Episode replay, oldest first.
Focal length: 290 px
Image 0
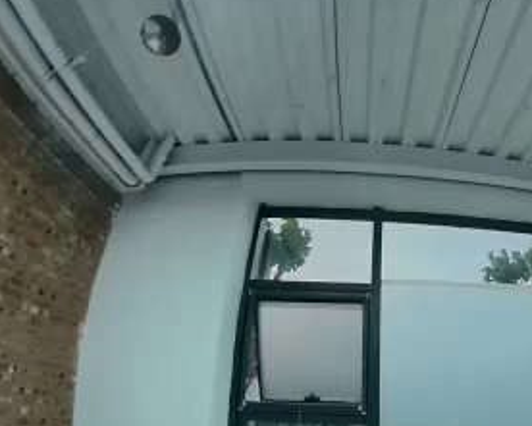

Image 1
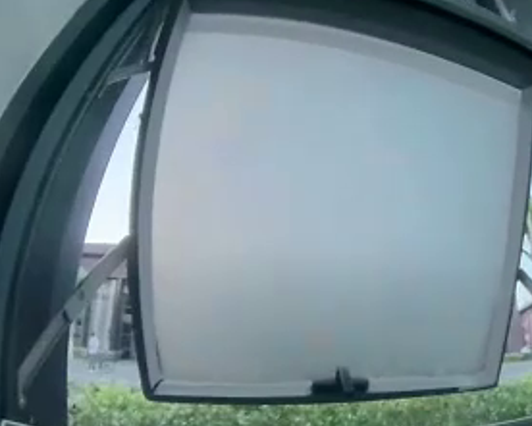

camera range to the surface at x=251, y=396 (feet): 1.8
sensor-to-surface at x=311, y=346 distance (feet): 1.8
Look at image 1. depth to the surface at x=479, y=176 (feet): 1.8
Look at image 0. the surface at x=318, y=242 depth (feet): 7.5
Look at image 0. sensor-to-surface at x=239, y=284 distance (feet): 6.9
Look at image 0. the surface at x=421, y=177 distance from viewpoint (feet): 6.4
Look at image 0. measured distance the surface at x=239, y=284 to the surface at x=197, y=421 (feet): 3.0
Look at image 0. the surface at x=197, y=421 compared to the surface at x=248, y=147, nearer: surface at x=197, y=421
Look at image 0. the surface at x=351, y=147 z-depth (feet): 6.8
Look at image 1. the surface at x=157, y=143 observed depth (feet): 2.0
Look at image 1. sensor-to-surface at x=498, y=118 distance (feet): 1.8
